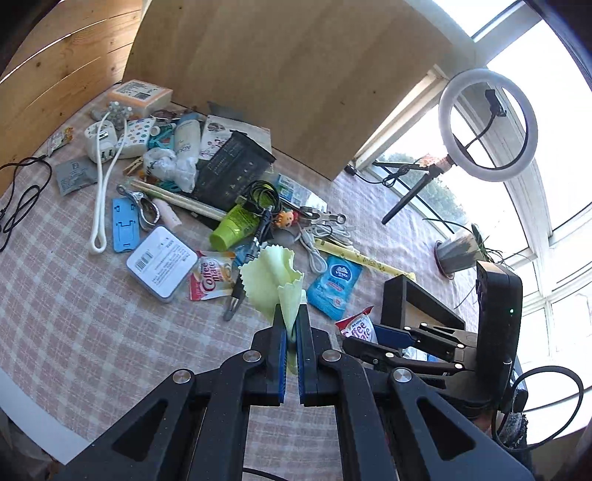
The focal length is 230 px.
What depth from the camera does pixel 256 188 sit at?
1.040 feet

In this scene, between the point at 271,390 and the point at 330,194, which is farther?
the point at 330,194

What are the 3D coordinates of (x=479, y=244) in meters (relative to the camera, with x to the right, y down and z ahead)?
(0.549, -0.021, 0.501)

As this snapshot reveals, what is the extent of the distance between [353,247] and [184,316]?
30.4cm

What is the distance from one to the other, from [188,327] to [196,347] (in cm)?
2.5

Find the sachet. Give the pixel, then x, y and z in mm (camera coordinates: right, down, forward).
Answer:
(357, 328), at (63, 74, 206)

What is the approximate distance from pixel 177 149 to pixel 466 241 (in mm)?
685

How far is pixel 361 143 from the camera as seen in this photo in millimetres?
391

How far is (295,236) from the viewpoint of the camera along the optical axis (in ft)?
1.14

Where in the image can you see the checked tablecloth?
[93, 315]

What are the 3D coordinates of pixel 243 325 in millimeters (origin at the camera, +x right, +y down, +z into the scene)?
(-60, 91, 262)

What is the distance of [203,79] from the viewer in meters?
0.31

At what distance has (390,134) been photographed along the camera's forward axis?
0.44 m

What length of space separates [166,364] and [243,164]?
278mm

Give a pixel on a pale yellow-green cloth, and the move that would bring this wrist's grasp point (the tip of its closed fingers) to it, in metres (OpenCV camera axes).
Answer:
[276,276], offset (-0.008, -0.022, -0.012)

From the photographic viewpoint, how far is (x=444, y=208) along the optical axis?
641 millimetres

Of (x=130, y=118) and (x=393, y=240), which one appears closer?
(x=130, y=118)

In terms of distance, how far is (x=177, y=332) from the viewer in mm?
221

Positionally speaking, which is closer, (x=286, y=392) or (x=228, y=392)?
(x=228, y=392)

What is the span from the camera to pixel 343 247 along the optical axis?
1.241ft
